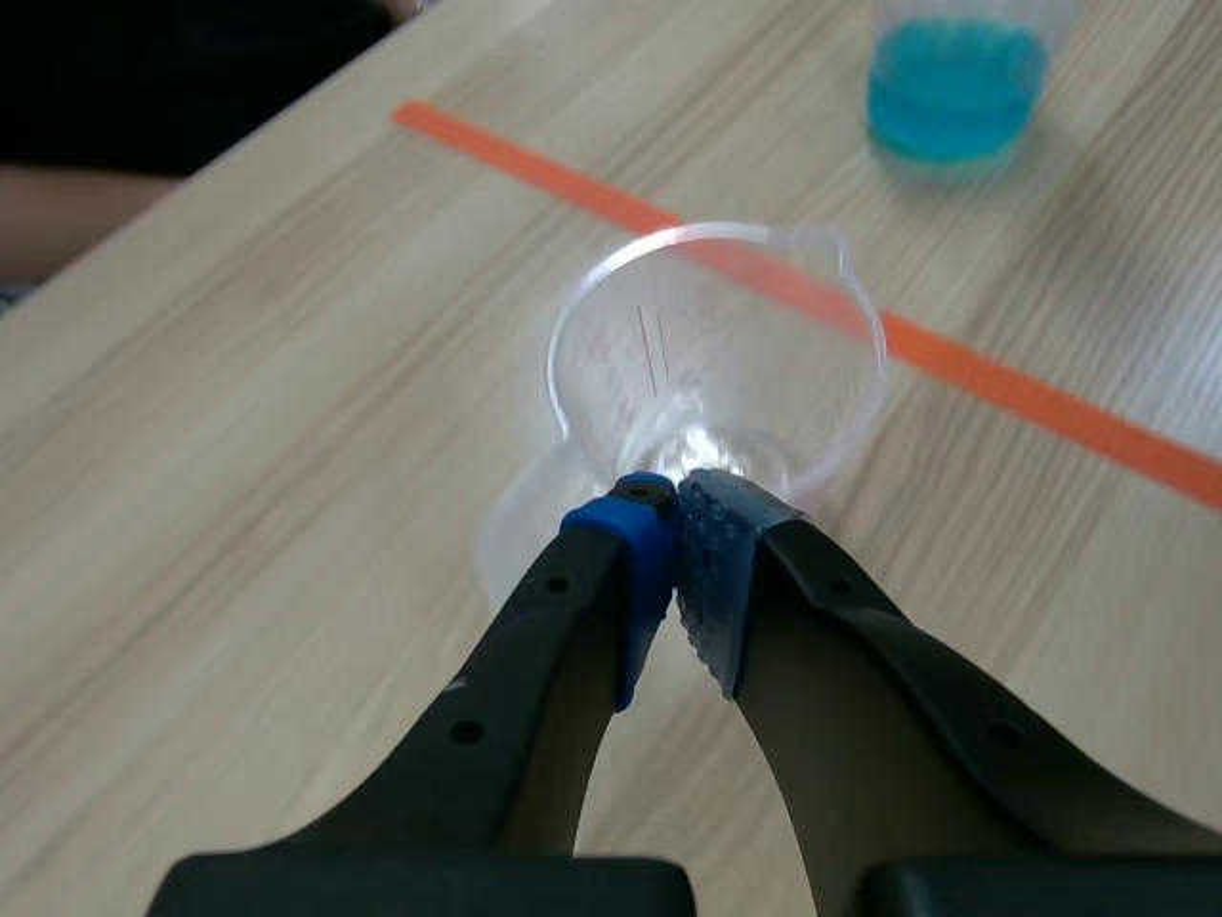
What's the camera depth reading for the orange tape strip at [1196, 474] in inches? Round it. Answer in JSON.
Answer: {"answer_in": 10}
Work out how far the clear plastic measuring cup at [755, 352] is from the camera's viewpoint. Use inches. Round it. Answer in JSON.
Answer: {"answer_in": 12}
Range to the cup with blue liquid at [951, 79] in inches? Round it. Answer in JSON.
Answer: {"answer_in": 13}
